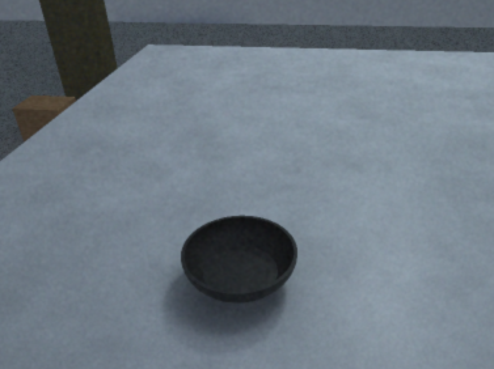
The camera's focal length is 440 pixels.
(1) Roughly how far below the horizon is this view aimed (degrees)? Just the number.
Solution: 33
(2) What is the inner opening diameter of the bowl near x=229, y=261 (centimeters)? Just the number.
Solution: 7
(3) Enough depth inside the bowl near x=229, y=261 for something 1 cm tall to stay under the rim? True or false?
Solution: True.
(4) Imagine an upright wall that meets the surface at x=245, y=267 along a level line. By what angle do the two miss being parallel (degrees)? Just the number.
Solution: 90
